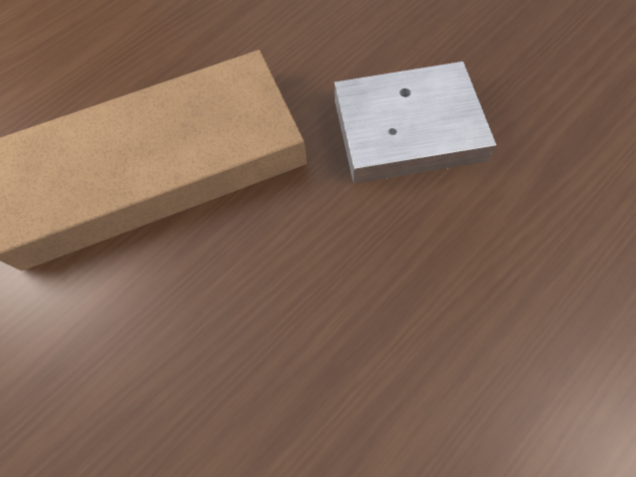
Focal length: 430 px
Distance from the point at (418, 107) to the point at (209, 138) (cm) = 13 centimeters
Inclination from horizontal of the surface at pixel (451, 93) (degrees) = 0 degrees
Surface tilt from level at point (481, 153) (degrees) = 90 degrees
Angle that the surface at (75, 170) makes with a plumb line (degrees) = 90 degrees
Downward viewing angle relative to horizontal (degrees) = 67 degrees
